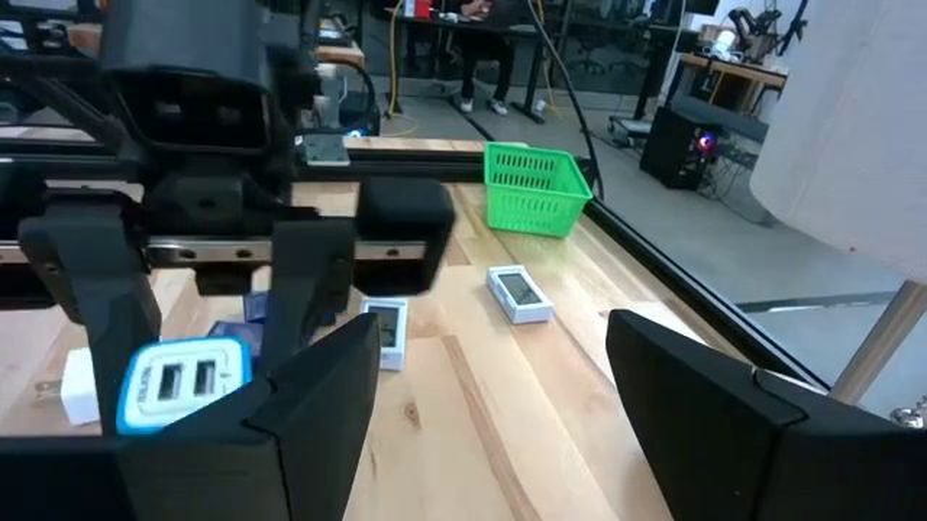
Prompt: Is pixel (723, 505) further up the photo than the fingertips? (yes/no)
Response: No.

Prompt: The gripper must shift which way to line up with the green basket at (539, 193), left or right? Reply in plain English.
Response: In the photo, the green basket is found to the right of the gripper.

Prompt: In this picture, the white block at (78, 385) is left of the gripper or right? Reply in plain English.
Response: Compared with the jaws, the white block at (78, 385) is off to the left.

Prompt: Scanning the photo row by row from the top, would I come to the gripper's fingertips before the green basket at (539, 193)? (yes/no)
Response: No.

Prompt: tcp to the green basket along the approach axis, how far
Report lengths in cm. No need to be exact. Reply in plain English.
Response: Moving straight along its axis, the tool tip reaches the level of the green basket after 39 cm.

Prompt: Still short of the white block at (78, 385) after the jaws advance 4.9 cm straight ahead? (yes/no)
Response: Yes

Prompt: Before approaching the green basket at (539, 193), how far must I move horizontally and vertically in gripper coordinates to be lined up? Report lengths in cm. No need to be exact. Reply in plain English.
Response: Aligning the claw with the green basket at (539, 193) in the tool frame takes 7 cm to the right and 5 cm down.

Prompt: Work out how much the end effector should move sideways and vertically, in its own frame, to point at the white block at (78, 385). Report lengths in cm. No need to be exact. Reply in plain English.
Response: The alignment correction needed for the white block at (78, 385) in the gripper's frame is 21 cm to the left and 9 cm down.

